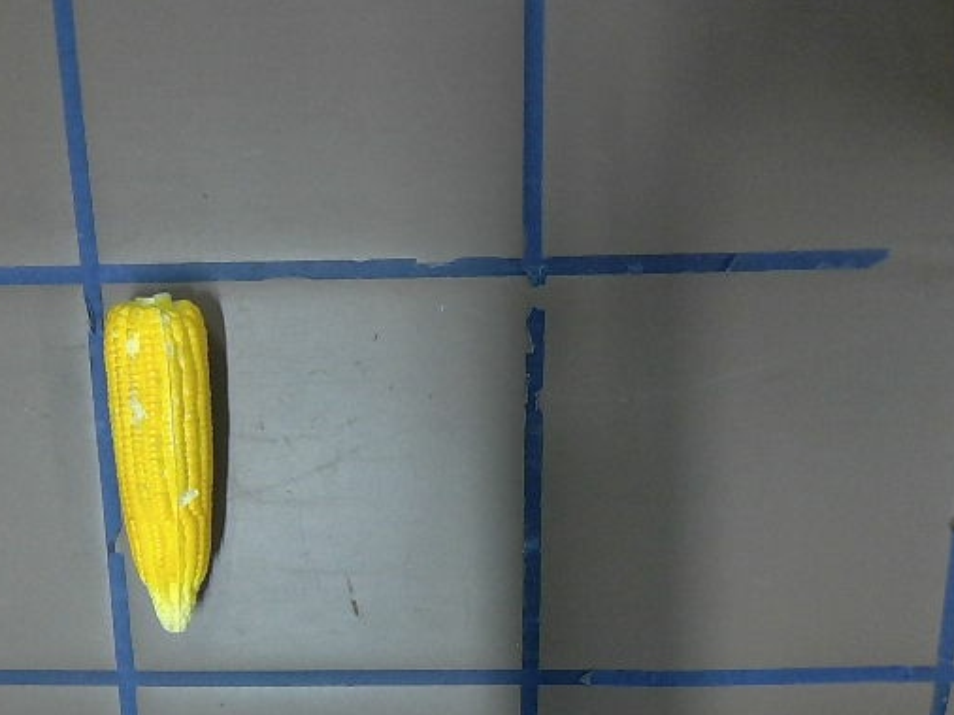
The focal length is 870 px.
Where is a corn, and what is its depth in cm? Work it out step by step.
Position in the image: (157, 348)
Endpoints: (152, 299), (175, 630)
Span in pixels = √((175 - 152)² + (630 - 299)²) = 332 px
Real span ≈ 18.2 cm
Distance = focal length · real span / span in pixels = 870 · 18.2 / 332 = 47.7 cm
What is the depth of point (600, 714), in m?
0.52
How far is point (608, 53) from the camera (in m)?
0.44
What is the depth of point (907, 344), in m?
0.47
